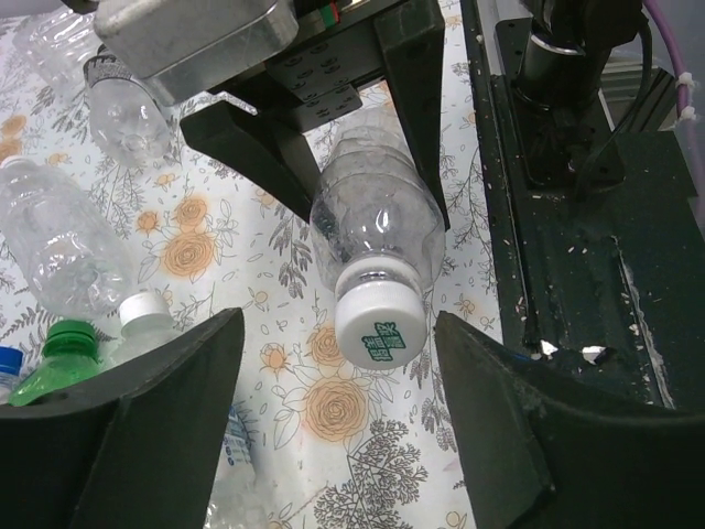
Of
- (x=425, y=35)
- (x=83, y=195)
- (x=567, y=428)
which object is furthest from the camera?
(x=83, y=195)

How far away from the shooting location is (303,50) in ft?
0.48

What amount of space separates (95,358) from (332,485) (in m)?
0.19

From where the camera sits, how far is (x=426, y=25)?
136mm

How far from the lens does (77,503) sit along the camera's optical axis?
6.1 cm

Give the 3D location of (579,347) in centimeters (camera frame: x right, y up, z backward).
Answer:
(15.1, -5.0, -27.3)

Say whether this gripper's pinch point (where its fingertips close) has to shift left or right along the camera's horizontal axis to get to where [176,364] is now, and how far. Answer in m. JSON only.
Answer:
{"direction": "left", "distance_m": 0.035}

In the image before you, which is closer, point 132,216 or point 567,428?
point 567,428

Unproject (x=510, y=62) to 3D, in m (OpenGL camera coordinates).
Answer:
(0.152, 0.188, -0.390)

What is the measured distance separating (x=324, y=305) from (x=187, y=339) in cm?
19.8

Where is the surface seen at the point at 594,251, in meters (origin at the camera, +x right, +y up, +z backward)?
(0.176, 0.012, -0.301)

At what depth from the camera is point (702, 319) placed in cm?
26.6

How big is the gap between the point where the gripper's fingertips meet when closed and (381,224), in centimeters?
4.1

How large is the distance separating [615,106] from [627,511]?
39.9cm

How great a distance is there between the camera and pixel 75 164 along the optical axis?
16.30 inches

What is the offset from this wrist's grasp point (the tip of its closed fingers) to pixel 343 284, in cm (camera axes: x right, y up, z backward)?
(0.1, 1.2, -0.2)

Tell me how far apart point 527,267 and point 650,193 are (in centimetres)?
11.0

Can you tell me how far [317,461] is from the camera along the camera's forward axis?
260 mm

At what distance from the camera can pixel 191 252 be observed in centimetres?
34.5

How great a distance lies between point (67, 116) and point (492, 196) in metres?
0.44

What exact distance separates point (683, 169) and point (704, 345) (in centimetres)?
13.9

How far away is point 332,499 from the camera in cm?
24.9

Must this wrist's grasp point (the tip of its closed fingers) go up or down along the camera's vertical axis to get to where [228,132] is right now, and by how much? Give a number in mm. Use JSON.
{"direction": "up", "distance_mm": 67}

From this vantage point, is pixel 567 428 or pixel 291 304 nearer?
pixel 567 428

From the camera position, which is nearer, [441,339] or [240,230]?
[441,339]

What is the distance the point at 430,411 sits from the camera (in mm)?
265

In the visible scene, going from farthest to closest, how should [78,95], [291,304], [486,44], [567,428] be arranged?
[78,95]
[486,44]
[291,304]
[567,428]
